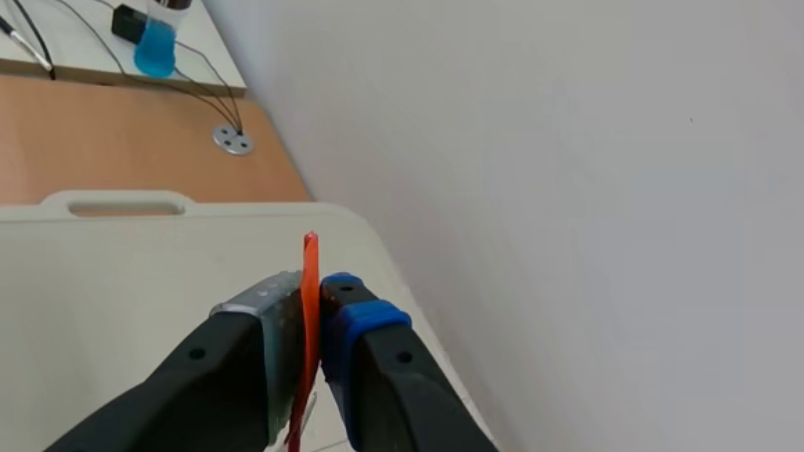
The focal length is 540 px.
true length of the blue solution at (154, 55) - 9.2 cm
the blue solution at (154, 55) aperture needed - 6.6 cm
the blue solution at (154, 55) depth - 93.3 cm
